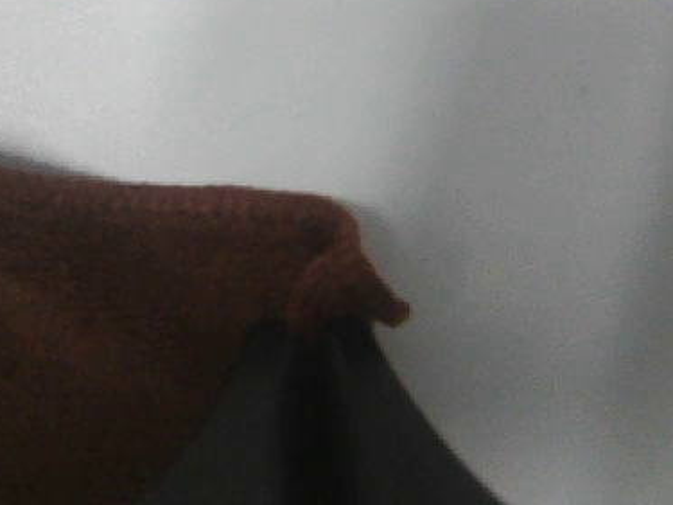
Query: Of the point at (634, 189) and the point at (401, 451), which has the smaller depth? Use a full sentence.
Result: Looking at the point at (634, 189) and the point at (401, 451), the camera sits closer to the point at (401, 451).
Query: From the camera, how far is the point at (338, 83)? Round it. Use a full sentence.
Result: Looking through the camera, the point at (338, 83) is about 12 centimetres away.
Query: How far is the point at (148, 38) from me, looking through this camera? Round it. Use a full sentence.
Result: Along the camera's viewing axis, the point at (148, 38) is 11 centimetres out.
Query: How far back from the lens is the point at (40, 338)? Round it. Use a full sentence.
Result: From where the picture was taken, the point at (40, 338) is about 12 centimetres away.
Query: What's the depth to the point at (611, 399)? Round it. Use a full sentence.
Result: Relative to the camera, the point at (611, 399) sits at a depth of 13 centimetres.
